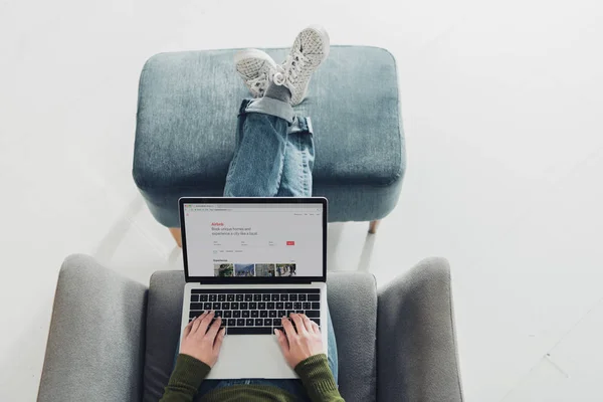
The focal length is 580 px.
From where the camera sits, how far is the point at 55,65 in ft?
6.64

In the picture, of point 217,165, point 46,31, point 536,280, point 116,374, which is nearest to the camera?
point 116,374

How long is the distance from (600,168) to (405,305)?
1.06 m

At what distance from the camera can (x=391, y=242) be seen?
1800 millimetres

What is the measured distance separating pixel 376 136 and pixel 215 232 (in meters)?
0.50

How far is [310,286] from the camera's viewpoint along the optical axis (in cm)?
126

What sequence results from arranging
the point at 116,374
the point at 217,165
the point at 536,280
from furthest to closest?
the point at 536,280 > the point at 217,165 > the point at 116,374

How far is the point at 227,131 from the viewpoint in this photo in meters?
1.47

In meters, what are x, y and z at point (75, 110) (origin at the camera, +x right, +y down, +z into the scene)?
(-0.76, -0.31, 1.96)

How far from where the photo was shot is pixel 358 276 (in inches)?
51.3

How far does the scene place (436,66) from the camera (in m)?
2.01

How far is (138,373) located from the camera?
1.22 meters

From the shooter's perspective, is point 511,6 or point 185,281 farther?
point 511,6

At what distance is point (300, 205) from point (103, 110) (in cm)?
108

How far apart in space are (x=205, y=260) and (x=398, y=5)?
1.31 metres

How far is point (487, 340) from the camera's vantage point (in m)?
1.68

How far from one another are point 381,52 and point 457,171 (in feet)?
1.71

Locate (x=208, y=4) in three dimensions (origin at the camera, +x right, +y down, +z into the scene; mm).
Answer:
(-337, -713, 2105)

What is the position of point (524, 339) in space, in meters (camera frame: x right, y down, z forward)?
(0.64, 0.40, 1.68)

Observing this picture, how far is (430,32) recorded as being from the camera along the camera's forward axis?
2049mm

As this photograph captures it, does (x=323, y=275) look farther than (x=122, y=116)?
No

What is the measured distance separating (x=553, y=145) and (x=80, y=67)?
1.62m

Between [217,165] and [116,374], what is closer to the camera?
[116,374]
